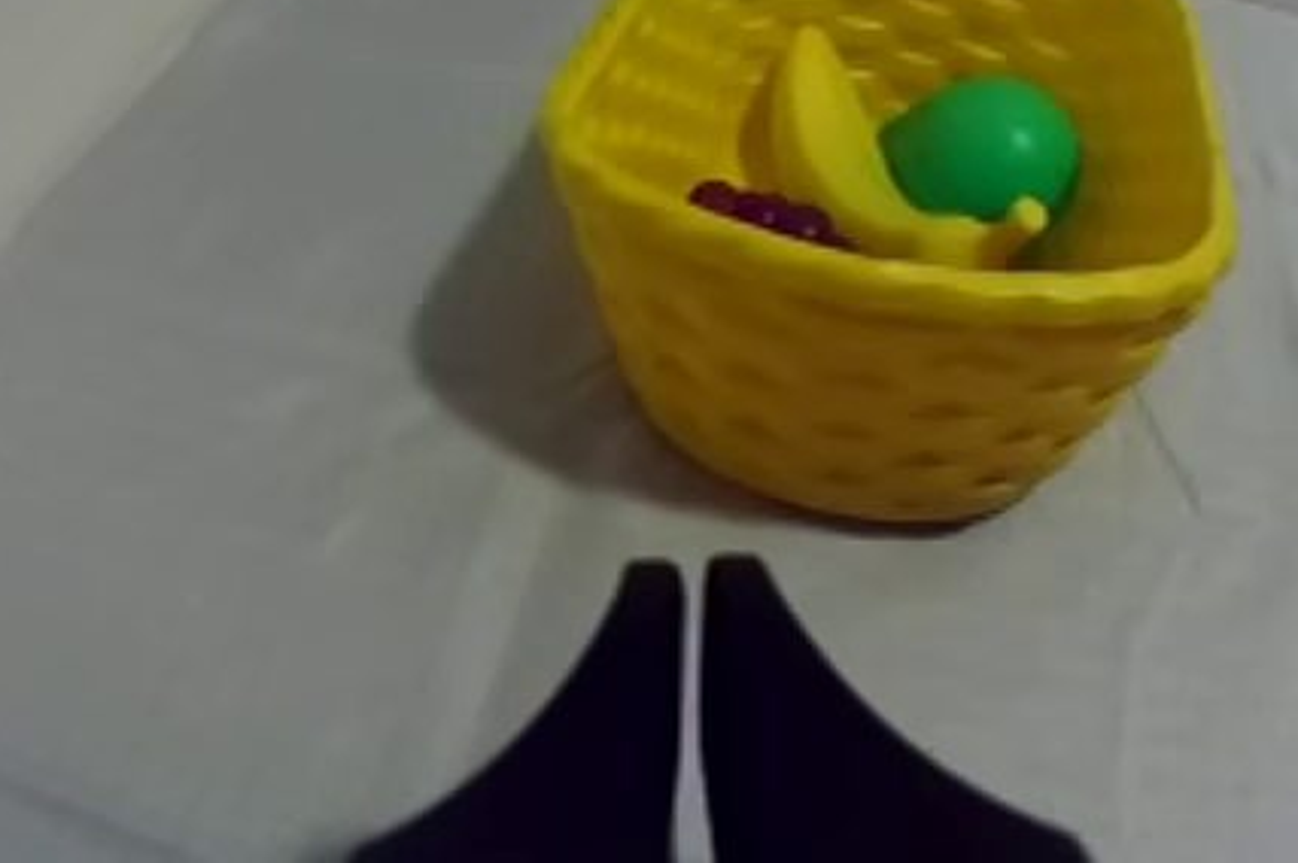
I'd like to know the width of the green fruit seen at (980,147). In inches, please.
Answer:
2.9 inches
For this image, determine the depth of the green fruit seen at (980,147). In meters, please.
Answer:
Roughly 0.412 meters.
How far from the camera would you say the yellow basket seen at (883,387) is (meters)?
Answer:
Somewhere near 0.301 meters.
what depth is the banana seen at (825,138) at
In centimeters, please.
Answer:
About 42.9 centimeters from the camera.
